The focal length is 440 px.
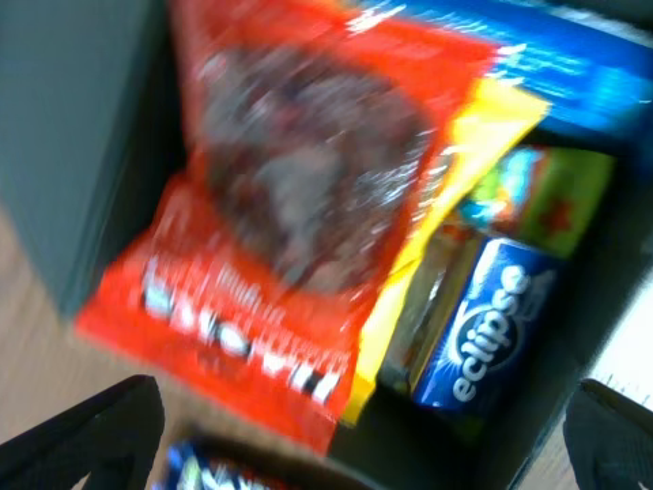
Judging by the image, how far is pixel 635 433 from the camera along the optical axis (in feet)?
0.223

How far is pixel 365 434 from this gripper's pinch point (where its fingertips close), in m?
0.097

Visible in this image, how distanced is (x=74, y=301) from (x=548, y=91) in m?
0.205

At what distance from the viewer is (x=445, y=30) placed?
135 millimetres

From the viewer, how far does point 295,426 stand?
16.9 cm

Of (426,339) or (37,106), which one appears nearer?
(426,339)

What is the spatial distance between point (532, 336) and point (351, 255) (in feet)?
0.278

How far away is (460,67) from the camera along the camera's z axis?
13.4 centimetres

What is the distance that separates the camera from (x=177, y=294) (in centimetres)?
17.6

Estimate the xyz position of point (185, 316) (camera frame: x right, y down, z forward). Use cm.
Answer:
(-5.5, 2.8, 17.8)

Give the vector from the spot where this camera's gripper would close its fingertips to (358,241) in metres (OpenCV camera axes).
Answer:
(0.004, -0.035, 0.052)

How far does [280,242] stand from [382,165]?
0.145 feet

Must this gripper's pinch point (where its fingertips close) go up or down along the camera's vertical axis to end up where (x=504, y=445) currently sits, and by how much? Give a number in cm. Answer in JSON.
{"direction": "down", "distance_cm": 4.3}

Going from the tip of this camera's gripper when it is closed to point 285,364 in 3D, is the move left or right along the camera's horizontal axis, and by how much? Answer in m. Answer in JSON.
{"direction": "left", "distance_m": 0.022}

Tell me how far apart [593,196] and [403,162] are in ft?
0.289

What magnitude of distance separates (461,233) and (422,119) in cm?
6.1

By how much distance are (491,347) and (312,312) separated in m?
0.075

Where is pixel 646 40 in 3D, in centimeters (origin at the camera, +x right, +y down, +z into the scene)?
(11.1, -7.1, 14.3)

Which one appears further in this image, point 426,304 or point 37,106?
point 37,106

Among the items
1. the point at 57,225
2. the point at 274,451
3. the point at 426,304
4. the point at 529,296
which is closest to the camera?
the point at 529,296

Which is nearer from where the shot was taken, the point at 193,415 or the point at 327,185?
the point at 327,185

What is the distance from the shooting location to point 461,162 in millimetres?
153

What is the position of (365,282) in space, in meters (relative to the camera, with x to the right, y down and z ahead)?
(0.014, 0.013, 0.152)

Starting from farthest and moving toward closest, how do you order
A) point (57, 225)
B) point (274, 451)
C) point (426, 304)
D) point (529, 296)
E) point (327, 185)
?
point (57, 225) → point (274, 451) → point (426, 304) → point (529, 296) → point (327, 185)

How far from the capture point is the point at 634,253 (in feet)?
0.429

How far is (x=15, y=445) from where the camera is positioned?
66 mm

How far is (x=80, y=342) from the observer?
0.975 feet
